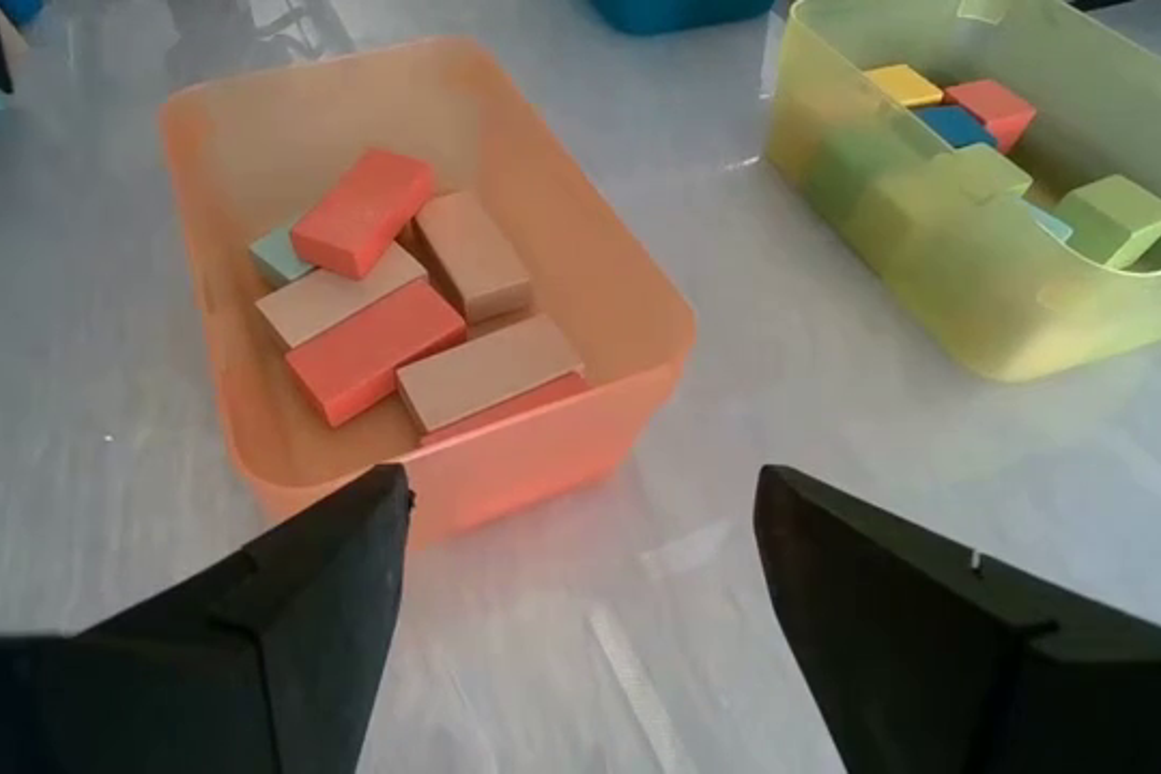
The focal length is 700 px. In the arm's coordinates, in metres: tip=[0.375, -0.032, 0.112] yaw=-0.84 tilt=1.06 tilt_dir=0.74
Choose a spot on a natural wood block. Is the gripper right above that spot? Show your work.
Natural wood block: pixel (456, 383)
Going straight down, the gripper lands at: (554, 710)
Gap right in the picture ≈ -0.030 m
Gap up in the picture ≈ 0.098 m
Picture right, in the arm's axes = (cos(yaw), sin(yaw)) = (cos(-0.84), sin(-0.84)) = (0.667, -0.745)
Picture up, in the arm's axes = (-sin(yaw), cos(yaw)) = (0.745, 0.667)
Move = gap right * picture right + gap up * picture up = -0.030 * (0.667, -0.745) + 0.098 * (0.745, 0.667) = (0.053, 0.088) m
Goal = tip + move = (0.375, -0.032) + (0.053, 0.088) = (0.428, 0.056) m
Length of the move = sqrt(0.053^2 + 0.088^2) = 0.103 m
Lined up (within 0.02 m)? 0.103 >= 0.02, so no
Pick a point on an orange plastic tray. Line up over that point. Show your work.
Orange plastic tray: pixel (269, 130)
Going straight down, the gripper lands at: (554, 710)
Gap right in the picture ≈ -0.106 m
Gap up in the picture ≈ 0.195 m
Picture right, in the arm's axes = (cos(yaw), sin(yaw)) = (cos(-0.84), sin(-0.84)) = (0.667, -0.745)
Picture up, in the arm's axes = (-sin(yaw), cos(yaw)) = (0.745, 0.667)
Move = gap right * picture right + gap up * picture up = -0.106 * (0.667, -0.745) + 0.195 * (0.745, 0.667) = (0.075, 0.209) m
Goal = tip + move = (0.375, -0.032) + (0.075, 0.209) = (0.450, 0.177) m
Length of the move = sqrt(0.075^2 + 0.209^2) = 0.222 m
Already lined up (within 0.02 m)? 0.222 >= 0.02, so no
